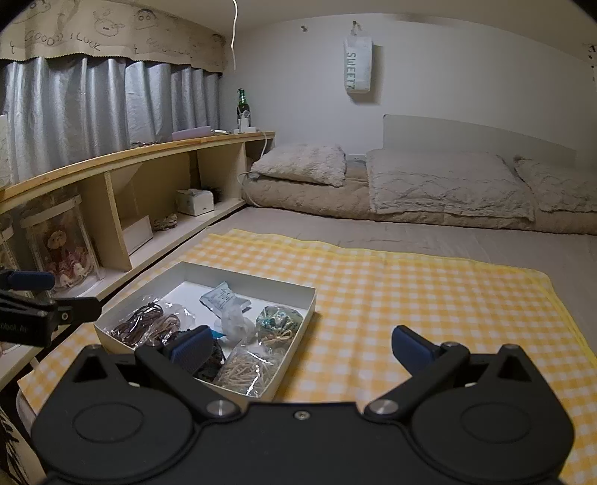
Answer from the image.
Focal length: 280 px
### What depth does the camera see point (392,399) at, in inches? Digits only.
2.3

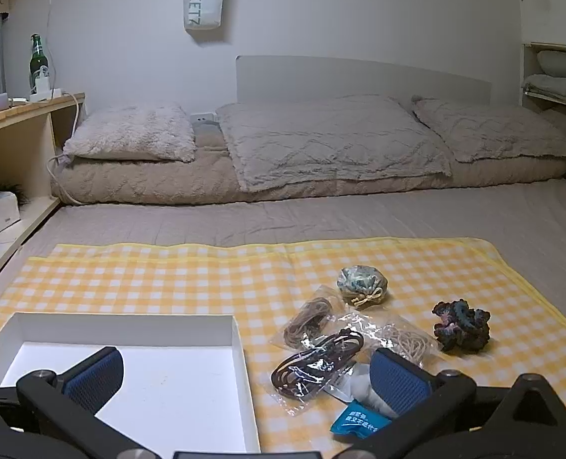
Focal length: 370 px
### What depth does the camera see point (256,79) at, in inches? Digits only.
51.4

